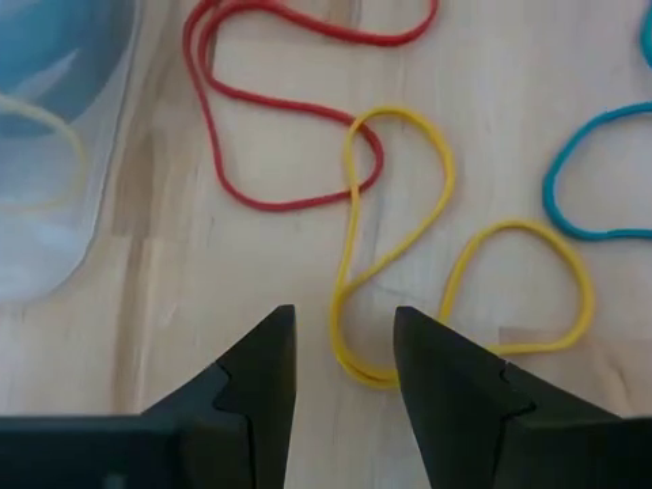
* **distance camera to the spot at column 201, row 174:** 12.6 centimeters
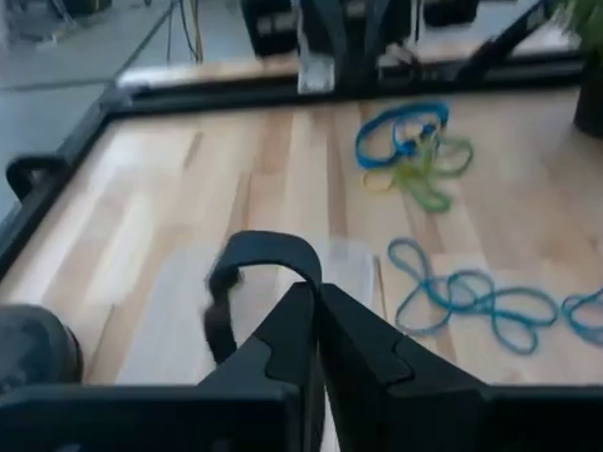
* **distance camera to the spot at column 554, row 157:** 43.8 centimeters
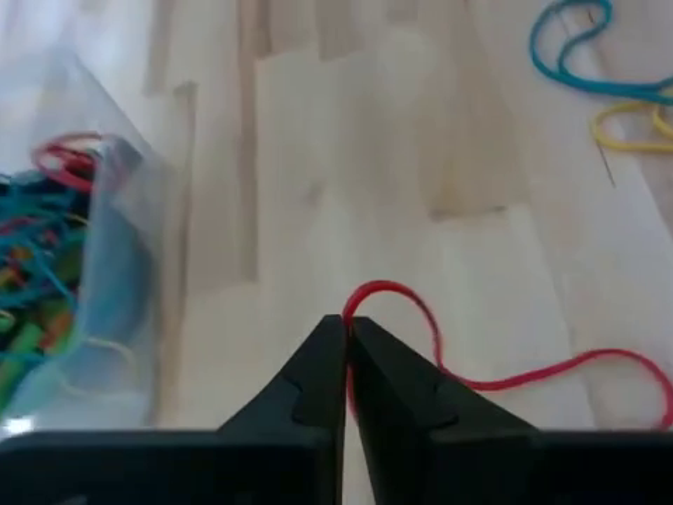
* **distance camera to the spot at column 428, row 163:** 22.9 centimeters
